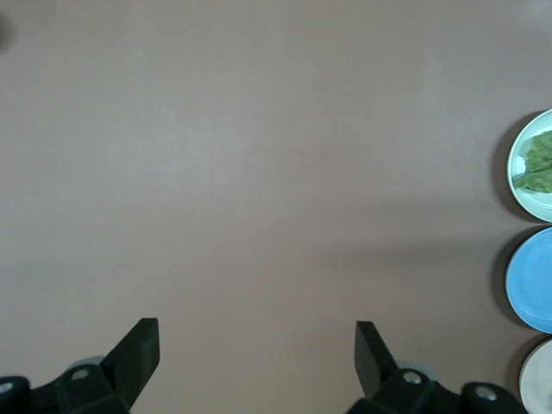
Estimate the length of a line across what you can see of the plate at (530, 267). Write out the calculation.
Physical span ~ 15.9 cm
Edge pixels: (529, 238), (529, 324)
Span in pixels = 324 - 238 = 86 px
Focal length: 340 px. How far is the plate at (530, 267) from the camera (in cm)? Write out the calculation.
Distance from the camera = focal length * physical span / span in pixels = 340 * 15.9 / 86 = 62.9 cm
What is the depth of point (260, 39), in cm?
58.5
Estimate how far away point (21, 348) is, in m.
0.654
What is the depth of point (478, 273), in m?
0.607
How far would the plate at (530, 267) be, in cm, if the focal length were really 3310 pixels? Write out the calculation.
Distance from the camera = focal length * physical span / span in pixels = 3310 * 15.9 / 86 = 612.0 cm
